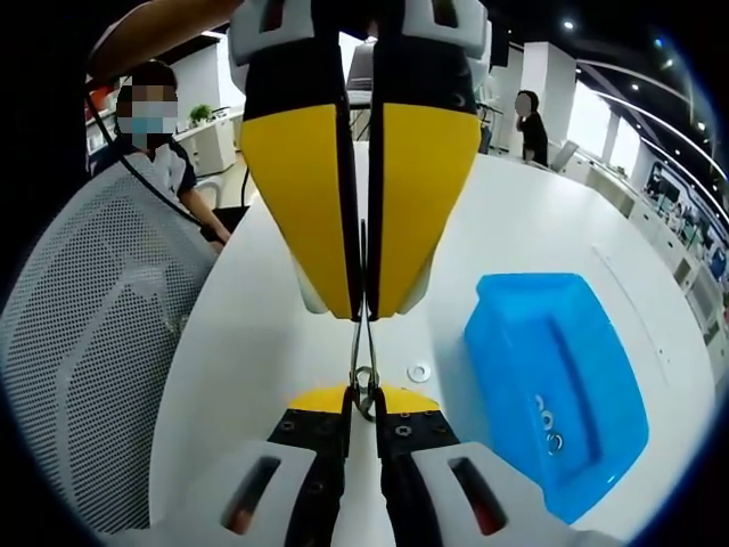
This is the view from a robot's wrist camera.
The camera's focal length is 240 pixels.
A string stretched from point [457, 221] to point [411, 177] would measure 0.279 m.
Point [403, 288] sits 0.052 m from the camera.
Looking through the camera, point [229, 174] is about 2.447 m away.
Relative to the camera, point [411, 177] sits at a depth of 0.043 m.
